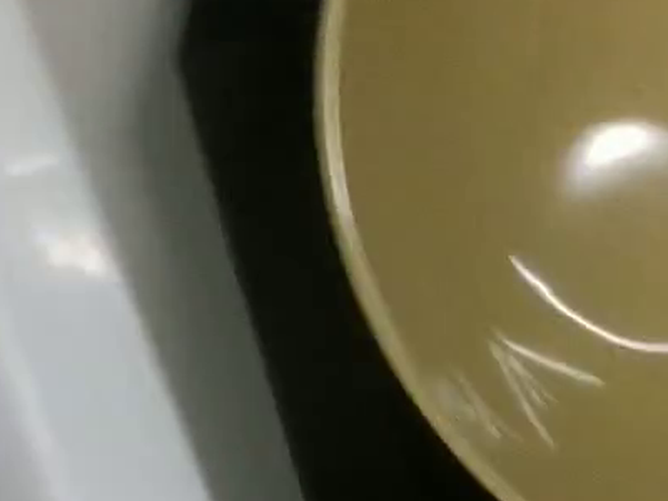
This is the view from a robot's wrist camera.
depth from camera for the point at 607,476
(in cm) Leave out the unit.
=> 34.7
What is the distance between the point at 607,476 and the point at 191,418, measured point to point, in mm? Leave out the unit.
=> 98
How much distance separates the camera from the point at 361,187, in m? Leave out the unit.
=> 0.308
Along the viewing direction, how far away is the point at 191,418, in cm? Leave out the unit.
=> 35.1
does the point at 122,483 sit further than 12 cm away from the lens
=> Yes
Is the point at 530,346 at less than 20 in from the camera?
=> Yes
